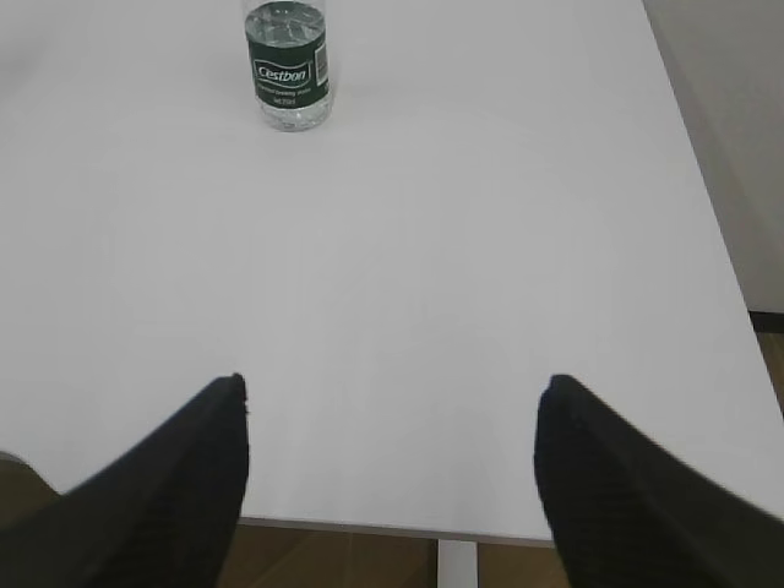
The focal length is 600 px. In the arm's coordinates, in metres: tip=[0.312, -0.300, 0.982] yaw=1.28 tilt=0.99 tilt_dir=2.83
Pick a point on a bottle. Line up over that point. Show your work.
Bottle: at (287, 64)
Spot straight below the gripper: (367, 546)
Error right in the picture ≈ -0.060 m
Error up in the picture ≈ 0.308 m
Picture right, in the arm's axes = (cos(yaw), sin(yaw)) = (cos(1.28), sin(1.28)) = (0.287, 0.958)
Picture up, in the arm's axes = (-sin(yaw), cos(yaw)) = (-0.958, 0.287)
Move = error right × picture right + error up × picture up = -0.060 × (0.287, 0.958) + 0.308 × (-0.958, 0.287) = (-0.312, 0.031) m
New position = tip + move = (0.312, -0.300) + (-0.312, 0.031) = (0.000, -0.269) m
Distance to move = √((-0.312)² + 0.031²) = 0.314 m
Lined up before moving (within 0.02 m)? 0.314 ≥ 0.02, so no
